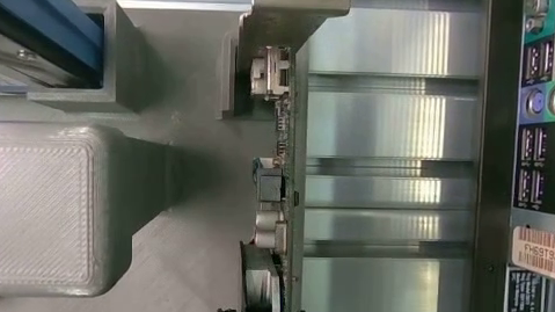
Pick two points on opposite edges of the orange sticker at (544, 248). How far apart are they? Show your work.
True span ~ 1.7 cm
Edge pixels: (540, 274), (548, 233)
Span in pixels = sqrt((548 - 540)**2 + (274 - 233)**2) = 42 px
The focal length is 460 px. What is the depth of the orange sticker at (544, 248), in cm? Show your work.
Distance = focal length * true span / span in pixels = 460 * 1.7 / 42 = 18.6 cm
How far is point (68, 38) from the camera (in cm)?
14.0
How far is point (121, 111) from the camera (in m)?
0.201
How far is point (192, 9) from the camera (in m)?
0.208
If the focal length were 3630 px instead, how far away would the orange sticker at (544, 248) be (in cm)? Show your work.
Distance = focal length * true span / span in pixels = 3630 * 1.7 / 42 = 146.9 cm
